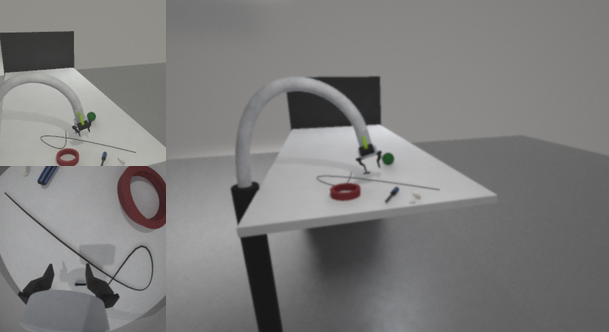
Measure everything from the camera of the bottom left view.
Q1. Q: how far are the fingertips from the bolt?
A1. 8.7 cm.

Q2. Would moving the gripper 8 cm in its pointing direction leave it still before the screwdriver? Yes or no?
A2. No.

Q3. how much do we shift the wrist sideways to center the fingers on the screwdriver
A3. 3.4 cm left.

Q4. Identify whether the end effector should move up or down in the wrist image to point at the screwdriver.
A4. Up.

